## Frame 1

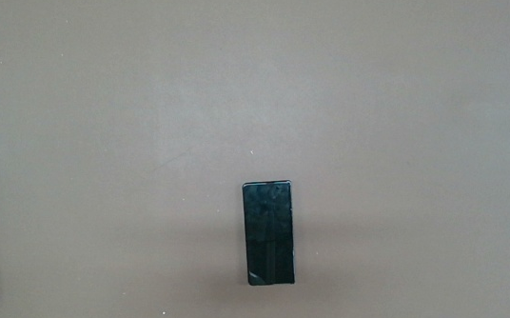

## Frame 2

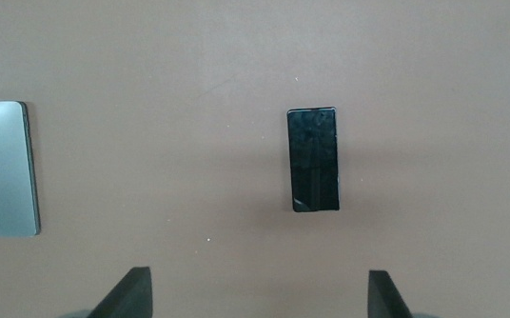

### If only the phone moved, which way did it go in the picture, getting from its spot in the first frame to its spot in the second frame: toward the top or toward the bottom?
toward the top

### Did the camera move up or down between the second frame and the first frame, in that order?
up

